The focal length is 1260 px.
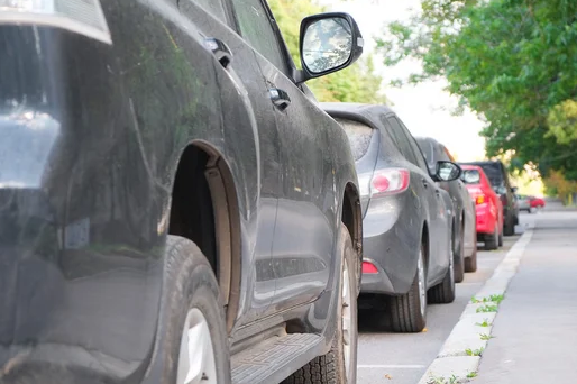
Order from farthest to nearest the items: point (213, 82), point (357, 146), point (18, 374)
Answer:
point (357, 146) > point (213, 82) > point (18, 374)

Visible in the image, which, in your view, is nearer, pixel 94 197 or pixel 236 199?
pixel 94 197

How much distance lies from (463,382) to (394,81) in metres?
45.5

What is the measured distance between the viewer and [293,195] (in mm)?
4372

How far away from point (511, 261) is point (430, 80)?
109 ft

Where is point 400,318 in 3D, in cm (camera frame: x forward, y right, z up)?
(958, 85, -96)

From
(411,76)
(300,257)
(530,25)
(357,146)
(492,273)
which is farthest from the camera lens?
(411,76)

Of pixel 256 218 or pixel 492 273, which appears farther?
pixel 492 273

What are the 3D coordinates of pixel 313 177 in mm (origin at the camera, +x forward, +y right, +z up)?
(4826, 97, 54)

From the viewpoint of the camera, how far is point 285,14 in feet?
237

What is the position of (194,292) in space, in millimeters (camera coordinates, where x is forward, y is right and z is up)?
(2994, -223, -239)

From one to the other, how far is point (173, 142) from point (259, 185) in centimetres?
91

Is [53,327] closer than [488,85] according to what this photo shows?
Yes

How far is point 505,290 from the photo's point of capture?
12.5 m

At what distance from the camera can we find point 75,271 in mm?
2353

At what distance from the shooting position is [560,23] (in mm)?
25174

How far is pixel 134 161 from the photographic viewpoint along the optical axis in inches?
102

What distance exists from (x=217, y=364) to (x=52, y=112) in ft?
3.46

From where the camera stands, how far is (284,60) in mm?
5430

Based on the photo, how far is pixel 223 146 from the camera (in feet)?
10.9

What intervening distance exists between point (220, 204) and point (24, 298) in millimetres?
1266

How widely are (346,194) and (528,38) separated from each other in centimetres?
2662

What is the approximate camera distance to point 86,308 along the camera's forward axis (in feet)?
7.84
